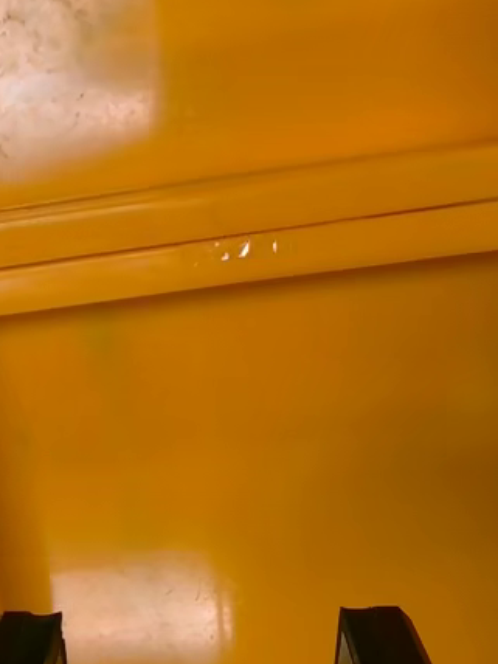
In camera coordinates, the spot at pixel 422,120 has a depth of 25 cm.
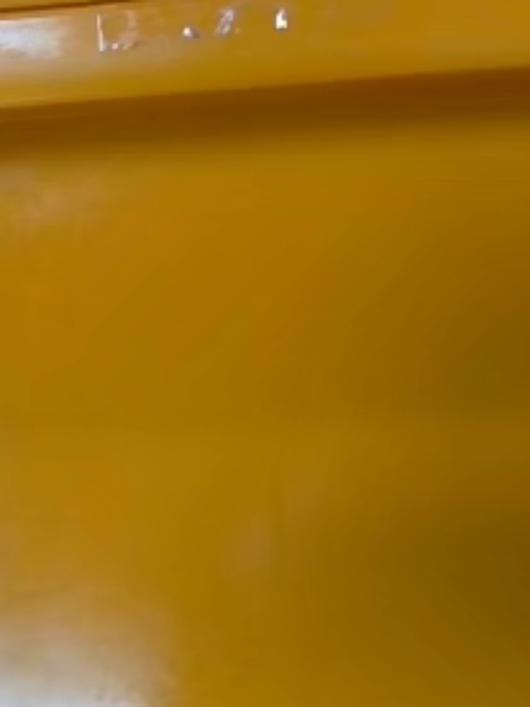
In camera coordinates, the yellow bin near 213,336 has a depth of 25 cm.
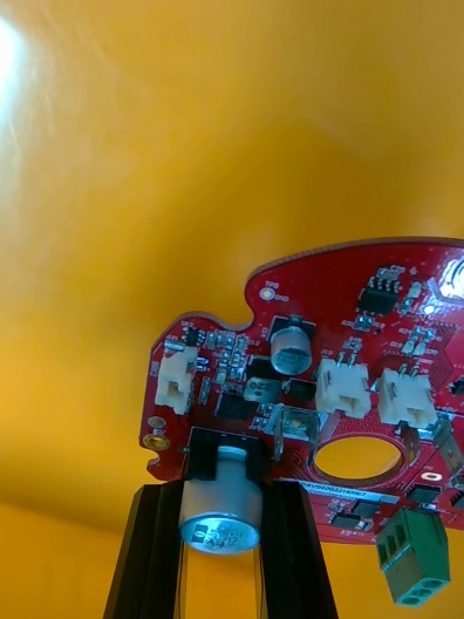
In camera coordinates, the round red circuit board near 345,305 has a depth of 8 cm.
